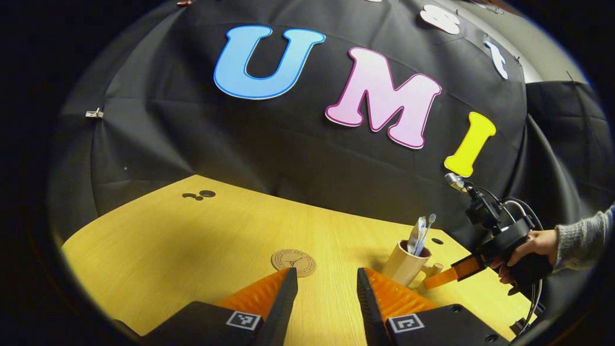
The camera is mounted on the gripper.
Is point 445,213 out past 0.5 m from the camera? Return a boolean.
true

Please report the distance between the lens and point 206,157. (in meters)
0.620 m

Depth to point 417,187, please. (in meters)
0.626 m

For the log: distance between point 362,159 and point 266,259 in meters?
0.445 m

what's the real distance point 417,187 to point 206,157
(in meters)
0.789 m

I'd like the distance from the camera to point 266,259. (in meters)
0.324 m

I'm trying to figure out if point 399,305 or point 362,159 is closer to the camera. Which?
point 399,305

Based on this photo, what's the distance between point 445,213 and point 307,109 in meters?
0.740 m

